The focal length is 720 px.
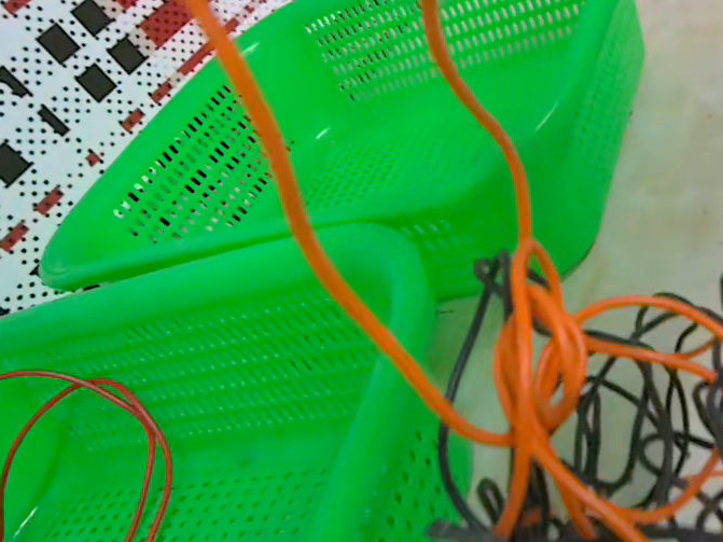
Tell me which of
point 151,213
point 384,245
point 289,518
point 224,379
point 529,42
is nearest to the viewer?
point 384,245

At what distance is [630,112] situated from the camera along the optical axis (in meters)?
0.401

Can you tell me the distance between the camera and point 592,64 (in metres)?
0.307

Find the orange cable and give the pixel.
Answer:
[537, 360]

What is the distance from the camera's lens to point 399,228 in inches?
12.53

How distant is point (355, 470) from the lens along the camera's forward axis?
23.3 centimetres

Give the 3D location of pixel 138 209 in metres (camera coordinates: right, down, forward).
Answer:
(-0.137, -0.043, 0.565)

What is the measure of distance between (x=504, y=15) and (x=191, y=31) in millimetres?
280

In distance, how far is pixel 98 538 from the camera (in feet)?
1.551

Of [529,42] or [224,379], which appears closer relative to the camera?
[224,379]

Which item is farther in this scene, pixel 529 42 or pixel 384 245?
pixel 529 42

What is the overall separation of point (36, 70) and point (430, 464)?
1.437ft

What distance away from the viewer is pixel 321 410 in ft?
1.288

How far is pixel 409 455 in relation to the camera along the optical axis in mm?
279

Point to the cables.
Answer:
(645,443)

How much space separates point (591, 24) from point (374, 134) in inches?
11.34

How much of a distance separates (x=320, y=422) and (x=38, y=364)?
166 millimetres

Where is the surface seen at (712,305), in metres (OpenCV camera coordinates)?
(0.149, 0.017, 0.292)

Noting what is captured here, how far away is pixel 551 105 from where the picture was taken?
292 millimetres
